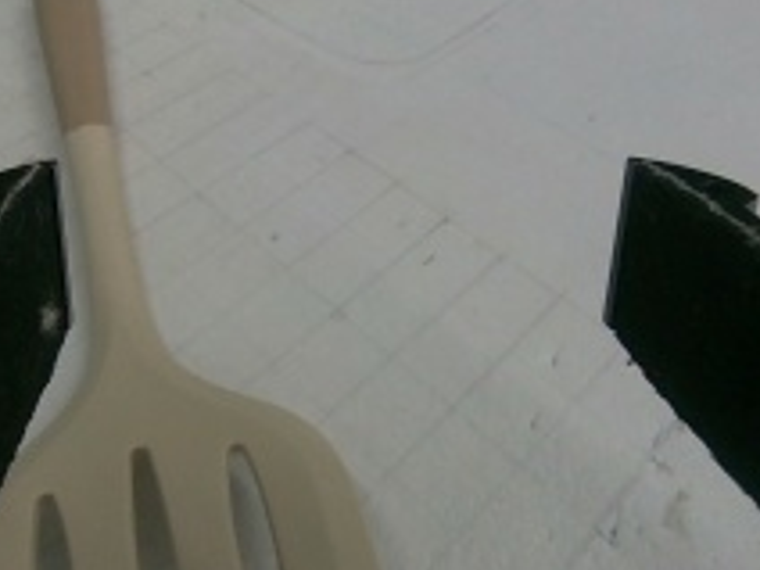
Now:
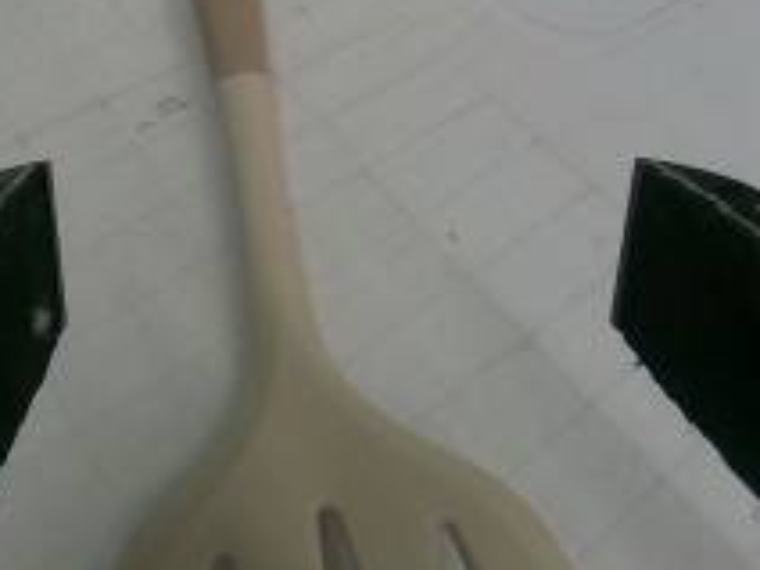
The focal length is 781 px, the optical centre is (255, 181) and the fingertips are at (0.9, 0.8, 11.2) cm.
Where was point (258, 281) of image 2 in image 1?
[97, 292]
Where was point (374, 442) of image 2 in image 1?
[185, 396]
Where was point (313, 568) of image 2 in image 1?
[123, 497]
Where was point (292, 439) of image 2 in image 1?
[115, 402]
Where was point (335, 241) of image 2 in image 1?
[171, 253]
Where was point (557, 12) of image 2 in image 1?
[367, 48]
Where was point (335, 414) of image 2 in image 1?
[153, 379]
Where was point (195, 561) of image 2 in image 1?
[22, 501]
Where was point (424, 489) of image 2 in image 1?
[226, 426]
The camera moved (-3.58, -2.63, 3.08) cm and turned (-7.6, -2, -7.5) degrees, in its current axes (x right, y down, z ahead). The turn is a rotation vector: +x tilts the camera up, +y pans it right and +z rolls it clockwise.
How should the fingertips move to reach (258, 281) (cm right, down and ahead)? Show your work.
Same point in image 1: (97, 292)
Lens distortion: small
Without the rotation = (97, 292) rotated by (7.6, 2, 7.5) degrees = (120, 168)
Shift in x = 120 - 258 = -138 px
Pixels from centre = 120 - 255 = -135 px
Depth = (focal length * move right - pixels from centre * move ahead) / shift = (781 * (-3.58) - (-135) * 3.08) / (-138) = (-2795.98 - (-415.8)) / (-138) = -2380.18 / (-138) = 17.2 cm
Right of the camera = (x - centre x) * depth / focal length = (258 - 255) * 17.2 / 781 = 0.1 cm
Down from the camera = (y - centre y) * depth / focal length = (281 - 181) * 17.2 / 781 = 2.2 cm
From the fingertips = (right, down, depth) - fingertips = (0.1, 2.2, 17.2) - (0.9, 0.8, 11.2) = (-0.8, 1.4, 6.0) cm
Would closing now pinch that exact spot? no
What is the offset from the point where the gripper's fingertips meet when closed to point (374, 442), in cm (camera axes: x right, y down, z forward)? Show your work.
Same point in image 1: (185, 396)
Lens distortion: small
Without the rotation = (185, 396) rotated by (7.6, 2, 7.5) degrees = (194, 279)
Shift in x = 194 - 374 = -180 px
Pixels from centre = 194 - 255 = -61 px
Depth = (focal length * move right - pixels from centre * move ahead) / shift = (781 * (-3.58) - (-61) * 3.08) / (-180) = (-2795.98 - (-187.88)) / (-180) = -2608.1 / (-180) = 14.5 cm
Right of the camera = (x - centre x) * depth / focal length = (374 - 255) * 14.5 / 781 = 2.2 cm
Down from the camera = (y - centre y) * depth / focal length = (442 - 181) * 14.5 / 781 = 4.8 cm
From the fingertips = (right, down, depth) - fingertips = (2.2, 4.8, 14.5) - (0.9, 0.8, 11.2) = (1.3, 4.0, 3.3) cm
Would closing now pinch that exact spot? no
